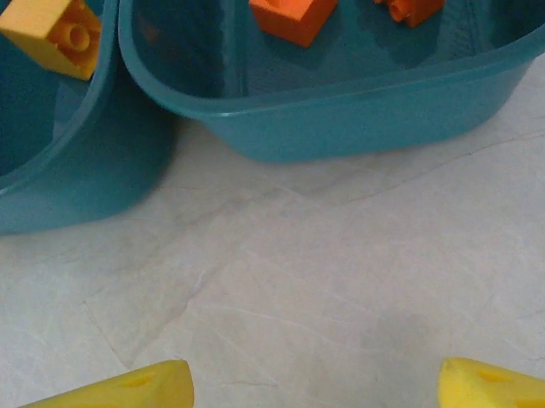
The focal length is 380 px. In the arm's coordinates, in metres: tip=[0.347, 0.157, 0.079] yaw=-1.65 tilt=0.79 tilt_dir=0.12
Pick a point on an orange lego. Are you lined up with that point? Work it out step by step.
Orange lego: at (293, 19)
Spot straight below the gripper: (345, 370)
Offset right in the picture ≈ -0.016 m
Offset up in the picture ≈ 0.160 m
Picture right, in the arm's axes = (cos(yaw), sin(yaw)) = (cos(-1.65), sin(-1.65)) = (-0.079, -0.997)
Picture up, in the arm's axes = (-sin(yaw), cos(yaw)) = (0.997, -0.079)
Move = offset right × picture right + offset up × picture up = -0.016 × (-0.079, -0.997) + 0.160 × (0.997, -0.079) = (0.161, 0.003) m
Goal = tip + move = (0.347, 0.157) + (0.161, 0.003) = (0.508, 0.160) m
Distance to move = √(0.161² + 0.003²) = 0.161 m
Lined up (within 0.02 m)? 0.161 ≥ 0.02, so no
